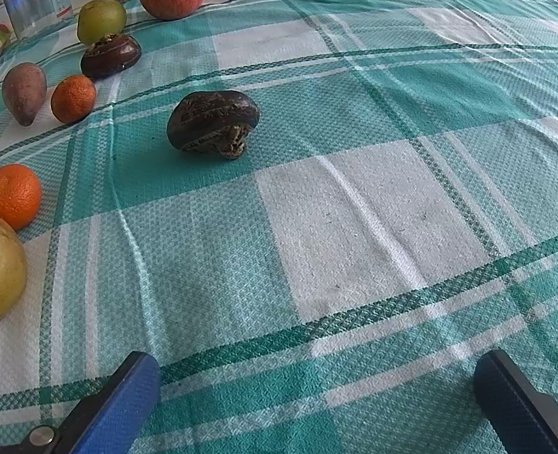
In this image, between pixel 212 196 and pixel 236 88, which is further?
pixel 236 88

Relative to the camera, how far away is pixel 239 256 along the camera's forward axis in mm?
135

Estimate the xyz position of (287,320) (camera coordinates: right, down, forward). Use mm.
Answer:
(3, 30, 118)

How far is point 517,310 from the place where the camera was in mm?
110

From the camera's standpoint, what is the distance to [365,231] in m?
0.138

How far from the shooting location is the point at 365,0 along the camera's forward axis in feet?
0.998

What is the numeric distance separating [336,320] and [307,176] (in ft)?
0.220

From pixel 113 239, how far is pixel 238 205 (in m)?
0.055

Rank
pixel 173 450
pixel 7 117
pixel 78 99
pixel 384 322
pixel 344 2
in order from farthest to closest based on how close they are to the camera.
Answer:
pixel 344 2 > pixel 7 117 > pixel 78 99 > pixel 384 322 > pixel 173 450

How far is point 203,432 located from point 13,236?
11.2 cm

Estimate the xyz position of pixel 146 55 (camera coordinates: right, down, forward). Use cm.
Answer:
(-10.8, -13.7, 26.3)

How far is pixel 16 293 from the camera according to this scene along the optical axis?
0.126m

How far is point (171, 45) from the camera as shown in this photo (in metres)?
0.268

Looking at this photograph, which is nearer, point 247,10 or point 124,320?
point 124,320

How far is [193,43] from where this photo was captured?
0.266m

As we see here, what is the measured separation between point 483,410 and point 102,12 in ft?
1.263

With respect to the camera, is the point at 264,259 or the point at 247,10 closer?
the point at 264,259

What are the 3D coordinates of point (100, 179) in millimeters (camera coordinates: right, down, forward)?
(-90, -24, 171)

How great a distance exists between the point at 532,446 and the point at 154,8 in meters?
0.394

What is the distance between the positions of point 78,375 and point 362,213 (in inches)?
4.85

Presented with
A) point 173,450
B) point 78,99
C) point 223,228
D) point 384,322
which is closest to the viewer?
point 173,450

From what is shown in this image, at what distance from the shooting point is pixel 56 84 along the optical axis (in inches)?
10.25

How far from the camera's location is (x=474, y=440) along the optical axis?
0.086m
